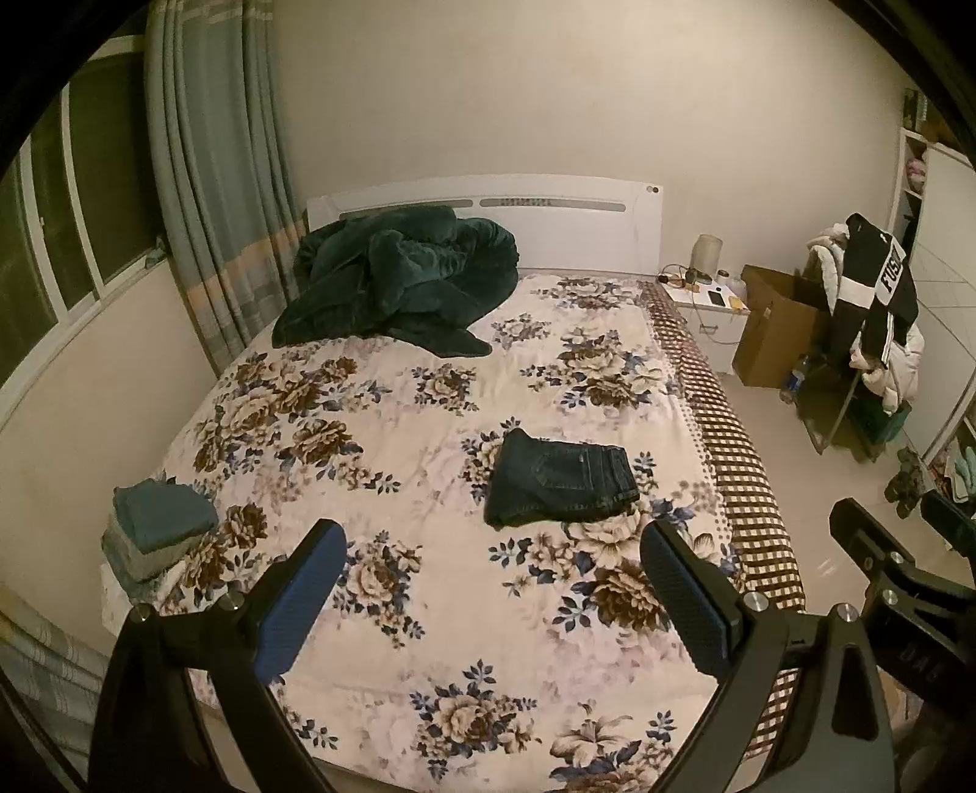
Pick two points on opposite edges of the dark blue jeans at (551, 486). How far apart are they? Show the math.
Real size ≈ 29.1 cm
Edge pixels: (491, 475), (632, 501)
Size in the image = √((632 − 491)² + (501 − 475)²) = 143 px
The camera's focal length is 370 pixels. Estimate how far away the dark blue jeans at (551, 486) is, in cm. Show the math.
Distance = focal length × real size / size in the image = 370 × 29.1 / 143 = 75.3 cm
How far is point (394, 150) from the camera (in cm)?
143.7
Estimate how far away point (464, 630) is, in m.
0.563
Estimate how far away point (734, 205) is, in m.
1.442
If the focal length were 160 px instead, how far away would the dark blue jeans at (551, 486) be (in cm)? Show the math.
Distance = focal length × real size / size in the image = 160 × 29.1 / 143 = 32.6 cm
